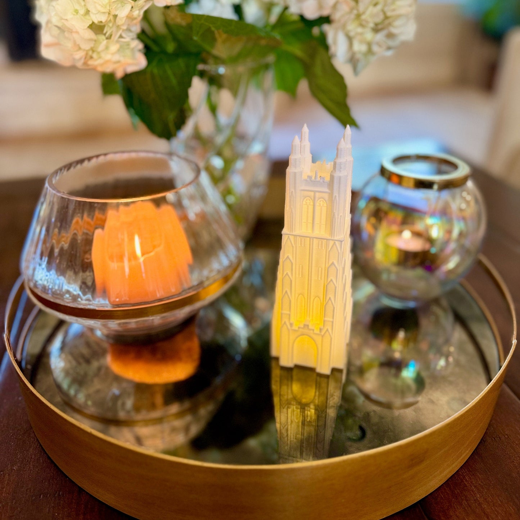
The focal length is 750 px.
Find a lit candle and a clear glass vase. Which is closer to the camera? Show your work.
Lit candle: at (141, 253), depth ~ 54.3 cm
Clear glass vase: at (231, 133), depth ~ 71.1 cm
Depths: 54.3 < 71.1
Answer: lit candle
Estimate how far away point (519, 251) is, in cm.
75.4
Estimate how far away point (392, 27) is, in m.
0.568
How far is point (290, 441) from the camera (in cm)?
51.7
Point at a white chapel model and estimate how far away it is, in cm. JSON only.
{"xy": [314, 262], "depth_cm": 52.9}
